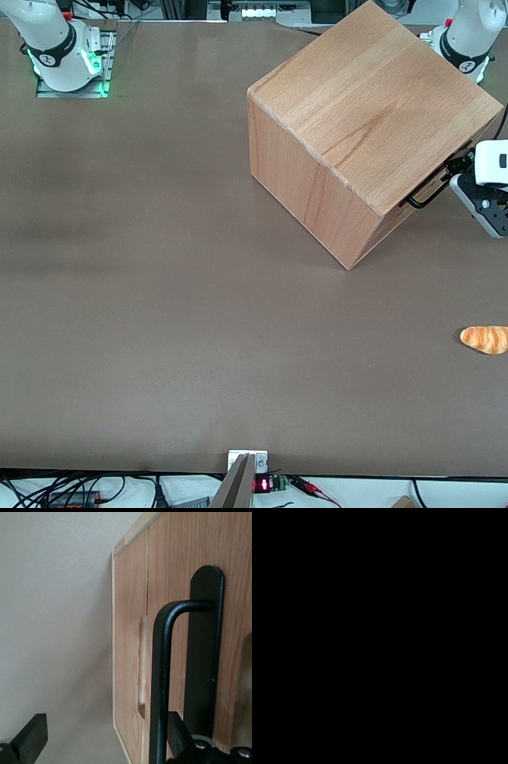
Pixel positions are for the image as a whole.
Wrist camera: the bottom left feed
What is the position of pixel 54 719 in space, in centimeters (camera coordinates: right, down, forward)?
(-13.1, 14.9, 36.7)

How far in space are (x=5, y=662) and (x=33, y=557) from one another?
0.580 feet

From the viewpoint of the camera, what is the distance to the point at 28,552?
31.6cm

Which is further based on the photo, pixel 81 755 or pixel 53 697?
pixel 81 755

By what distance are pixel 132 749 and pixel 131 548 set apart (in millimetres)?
270

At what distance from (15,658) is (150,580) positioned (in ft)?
0.859

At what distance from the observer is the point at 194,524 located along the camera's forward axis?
0.137 m

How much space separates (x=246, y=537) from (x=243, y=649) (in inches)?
2.15

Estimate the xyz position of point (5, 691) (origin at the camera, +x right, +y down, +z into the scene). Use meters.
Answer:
(-0.203, 0.091, 0.336)

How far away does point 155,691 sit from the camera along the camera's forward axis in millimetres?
123

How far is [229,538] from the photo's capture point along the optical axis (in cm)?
11.0

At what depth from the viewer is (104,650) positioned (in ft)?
1.230

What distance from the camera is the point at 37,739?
5.02 inches

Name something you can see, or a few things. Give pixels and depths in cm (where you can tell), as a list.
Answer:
- top drawer [250,575]: 9.9 cm
- thin black wire handle [159,685]

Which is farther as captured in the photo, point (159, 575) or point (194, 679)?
point (159, 575)

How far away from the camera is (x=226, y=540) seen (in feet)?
0.366

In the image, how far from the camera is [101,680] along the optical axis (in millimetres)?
381

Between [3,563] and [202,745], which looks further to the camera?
[3,563]
